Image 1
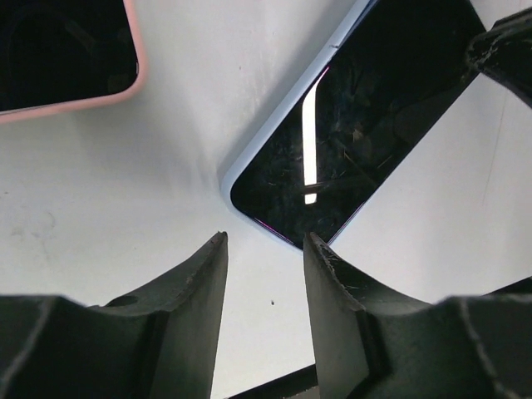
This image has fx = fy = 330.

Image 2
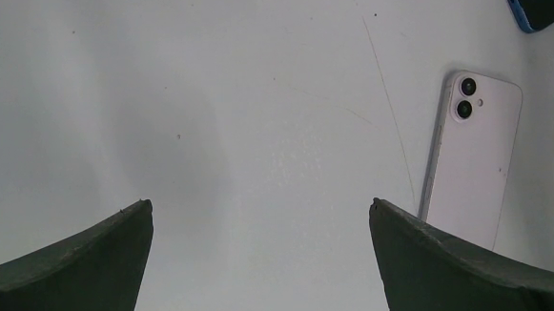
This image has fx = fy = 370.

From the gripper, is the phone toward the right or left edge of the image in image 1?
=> right
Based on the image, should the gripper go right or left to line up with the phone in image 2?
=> right
